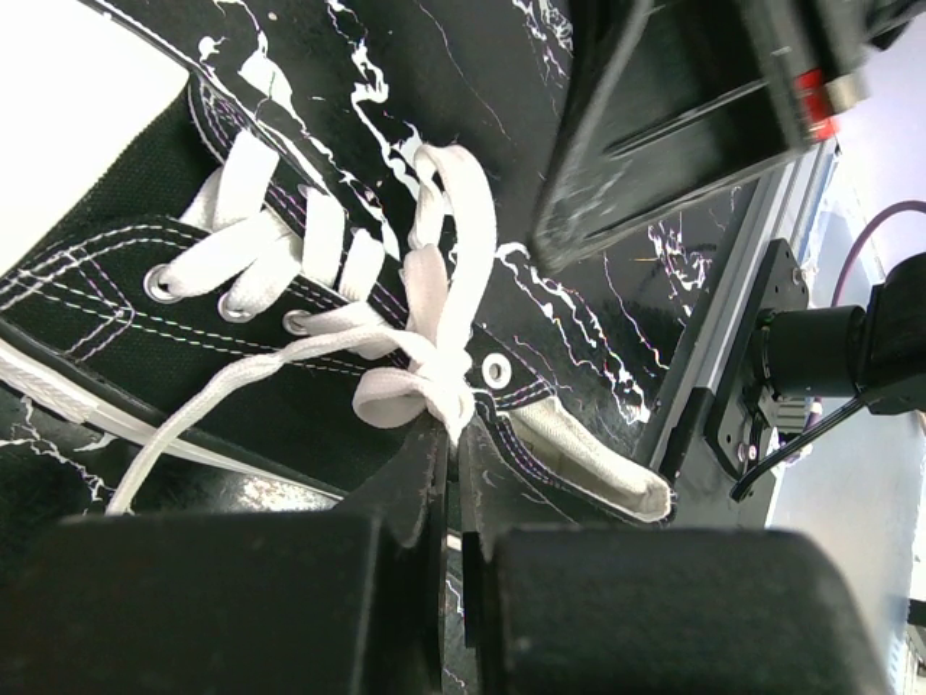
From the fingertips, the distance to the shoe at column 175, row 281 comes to 8 centimeters.
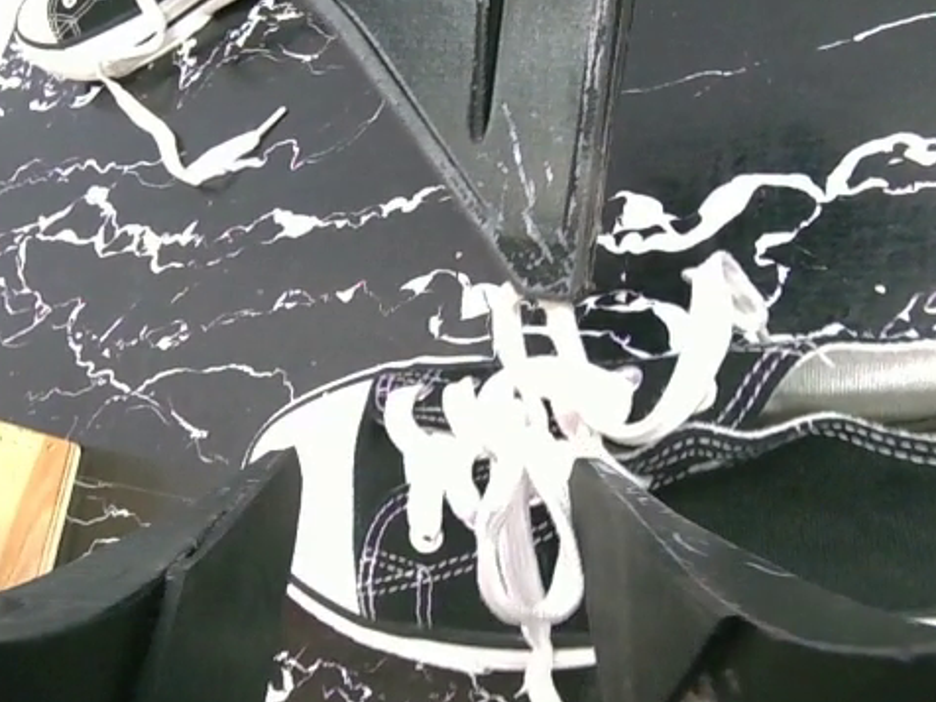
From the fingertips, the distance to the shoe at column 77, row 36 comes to 42 centimeters.
